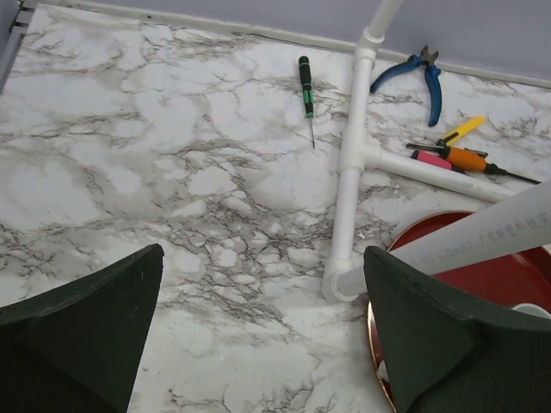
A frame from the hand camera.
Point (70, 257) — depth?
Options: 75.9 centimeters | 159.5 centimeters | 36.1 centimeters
36.1 centimeters
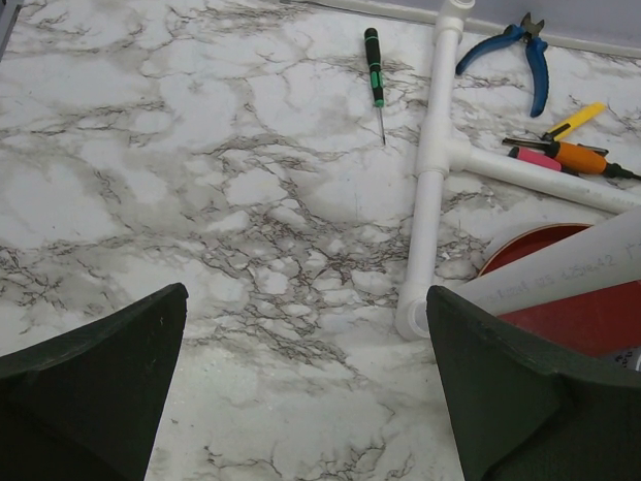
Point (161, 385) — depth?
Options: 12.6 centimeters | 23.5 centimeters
12.6 centimeters
